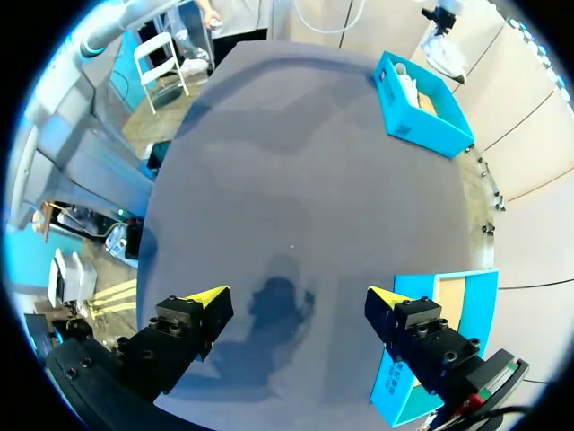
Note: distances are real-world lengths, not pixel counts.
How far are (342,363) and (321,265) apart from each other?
246 mm

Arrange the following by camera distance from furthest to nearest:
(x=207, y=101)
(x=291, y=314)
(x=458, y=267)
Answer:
(x=207, y=101), (x=458, y=267), (x=291, y=314)

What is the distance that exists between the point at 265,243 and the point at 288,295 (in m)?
0.120

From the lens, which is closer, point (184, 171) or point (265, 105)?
point (184, 171)

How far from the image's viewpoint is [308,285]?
14.93 inches

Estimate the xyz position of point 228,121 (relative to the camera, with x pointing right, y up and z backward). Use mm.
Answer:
(-204, 285, -461)

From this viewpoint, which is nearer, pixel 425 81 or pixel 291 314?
pixel 291 314

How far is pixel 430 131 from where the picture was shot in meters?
0.419

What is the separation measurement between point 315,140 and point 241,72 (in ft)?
1.451

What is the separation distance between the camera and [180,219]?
0.389 meters

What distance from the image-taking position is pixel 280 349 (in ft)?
1.115

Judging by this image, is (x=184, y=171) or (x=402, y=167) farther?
(x=402, y=167)

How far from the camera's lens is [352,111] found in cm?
50.1

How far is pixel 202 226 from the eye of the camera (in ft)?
1.278

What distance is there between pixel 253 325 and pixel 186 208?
30.8 centimetres

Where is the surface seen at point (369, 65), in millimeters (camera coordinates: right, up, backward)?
(321, 706, -600)

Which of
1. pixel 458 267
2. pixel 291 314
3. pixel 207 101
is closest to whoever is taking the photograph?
pixel 291 314

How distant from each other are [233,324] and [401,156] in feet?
2.023

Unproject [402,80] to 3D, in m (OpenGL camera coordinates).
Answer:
(0.352, 0.482, -0.442)

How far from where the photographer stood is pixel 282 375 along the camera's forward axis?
1.058 ft

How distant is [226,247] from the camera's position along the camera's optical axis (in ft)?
1.260

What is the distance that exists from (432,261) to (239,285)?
0.488m

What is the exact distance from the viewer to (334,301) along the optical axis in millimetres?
374
